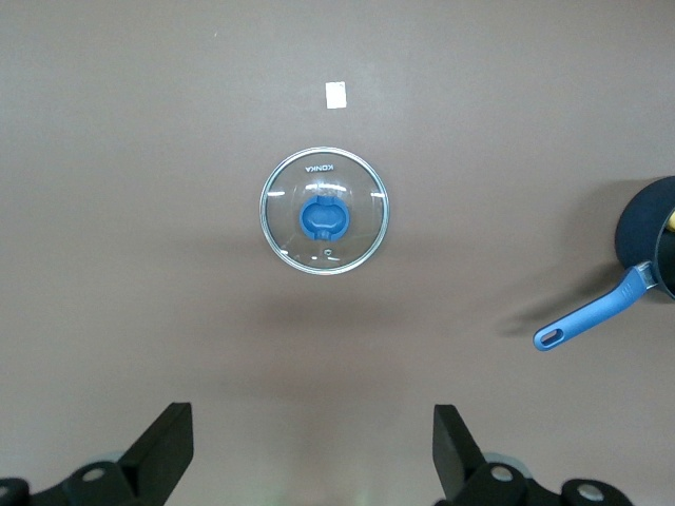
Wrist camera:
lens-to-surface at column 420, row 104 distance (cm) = 52
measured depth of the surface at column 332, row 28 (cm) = 49
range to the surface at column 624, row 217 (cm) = 55
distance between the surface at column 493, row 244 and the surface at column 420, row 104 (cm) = 21
